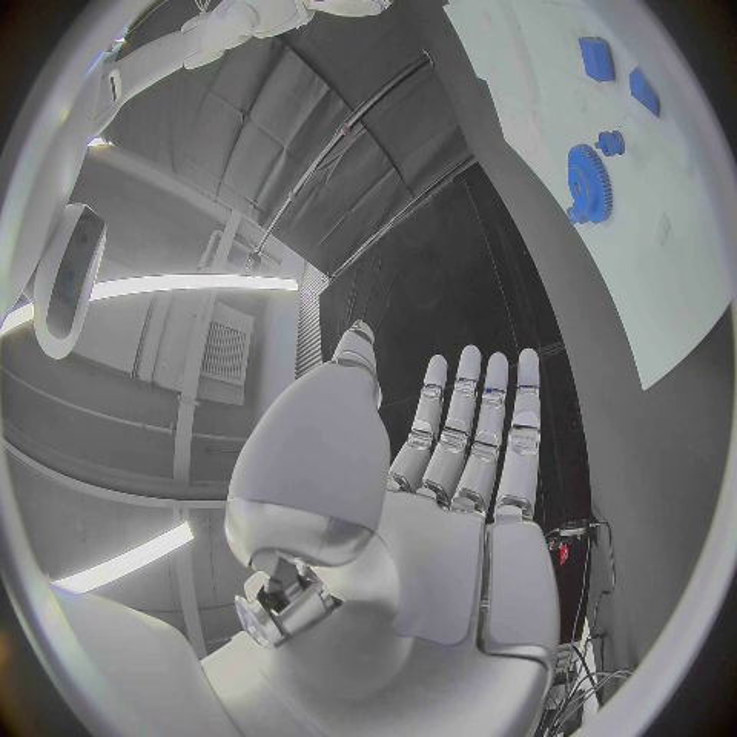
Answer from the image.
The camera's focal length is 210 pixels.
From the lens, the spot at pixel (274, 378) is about 89.0 inches away.
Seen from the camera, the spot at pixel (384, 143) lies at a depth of 34.5 inches.
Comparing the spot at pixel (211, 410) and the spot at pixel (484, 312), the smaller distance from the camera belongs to the spot at pixel (484, 312).
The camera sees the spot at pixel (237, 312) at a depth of 82.1 inches.
